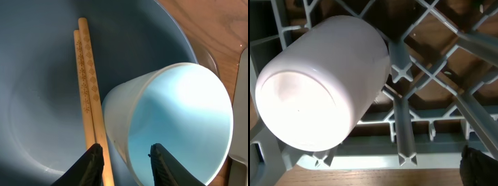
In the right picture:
Could you tell me how far to the left or right the pinkish-white cup seen at column 319, row 82 is from the fingers?
Left: 1.3 cm
In image space from the wrist cam, does the gripper go up or down toward the pinkish-white cup seen at column 319, row 82?
[A] down
[B] up
B
Along the gripper's axis, how far is the pinkish-white cup seen at column 319, row 82 ahead of the jaws?
[A] 2.2 cm
[B] 0.6 cm
[C] 1.1 cm
[D] 4.1 cm
A
